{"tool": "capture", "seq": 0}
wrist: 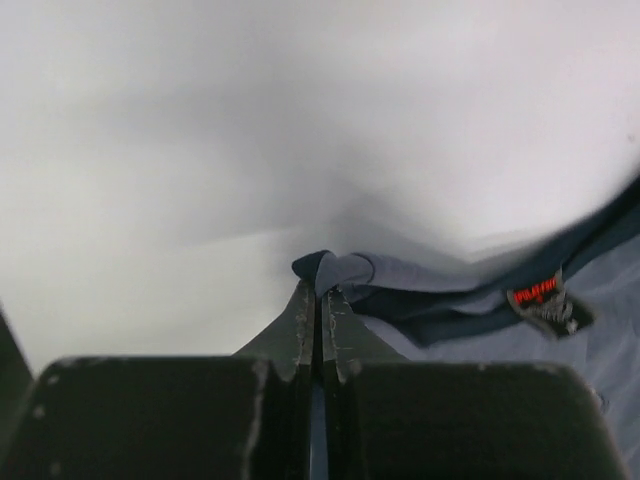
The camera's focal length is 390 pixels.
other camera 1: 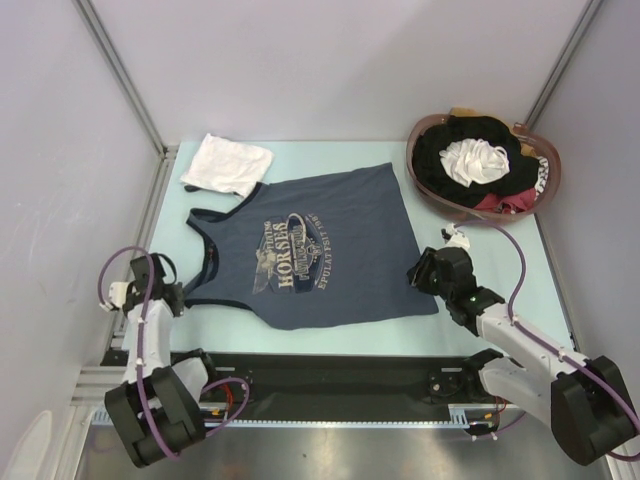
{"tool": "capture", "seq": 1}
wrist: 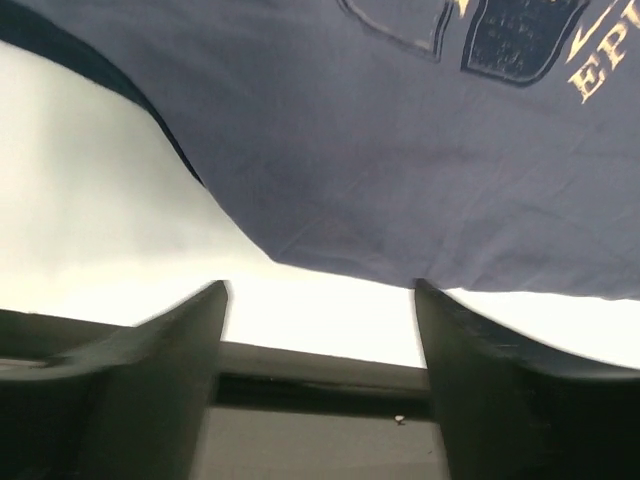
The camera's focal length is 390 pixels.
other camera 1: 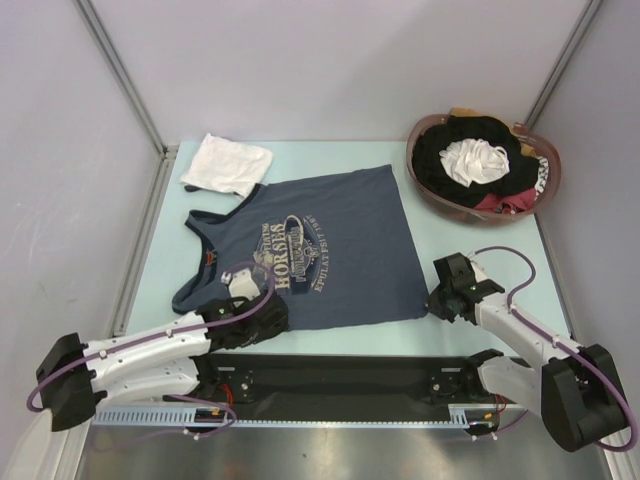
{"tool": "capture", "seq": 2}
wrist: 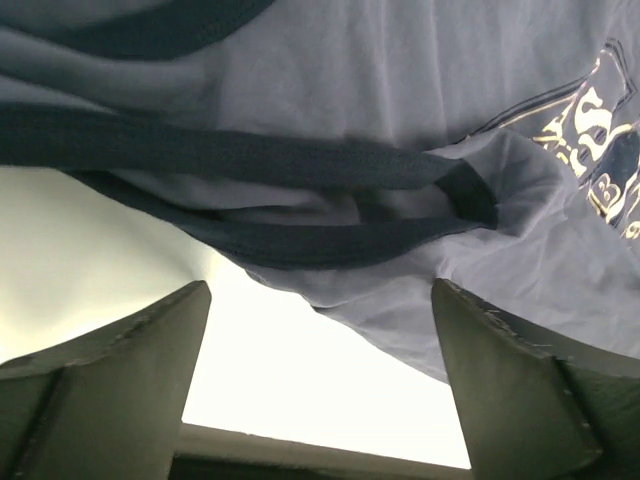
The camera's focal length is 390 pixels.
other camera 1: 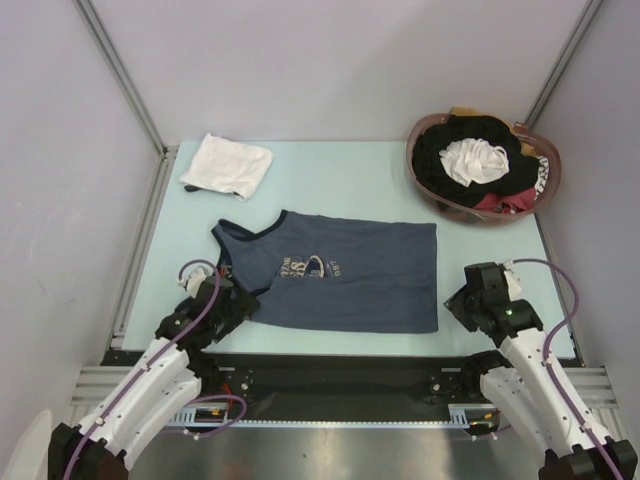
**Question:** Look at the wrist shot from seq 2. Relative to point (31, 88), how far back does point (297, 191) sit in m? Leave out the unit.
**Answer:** 0.039

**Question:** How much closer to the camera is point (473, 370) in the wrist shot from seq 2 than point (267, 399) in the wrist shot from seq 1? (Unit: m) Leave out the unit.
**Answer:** 0.097

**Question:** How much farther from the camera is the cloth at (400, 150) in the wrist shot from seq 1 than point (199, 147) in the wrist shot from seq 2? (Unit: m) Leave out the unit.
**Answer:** 0.055

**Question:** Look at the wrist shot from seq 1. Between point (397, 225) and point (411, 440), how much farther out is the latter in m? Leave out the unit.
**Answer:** 0.051

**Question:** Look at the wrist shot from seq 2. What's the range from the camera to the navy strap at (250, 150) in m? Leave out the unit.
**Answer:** 0.127

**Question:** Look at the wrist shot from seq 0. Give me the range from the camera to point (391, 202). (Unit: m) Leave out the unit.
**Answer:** 0.185

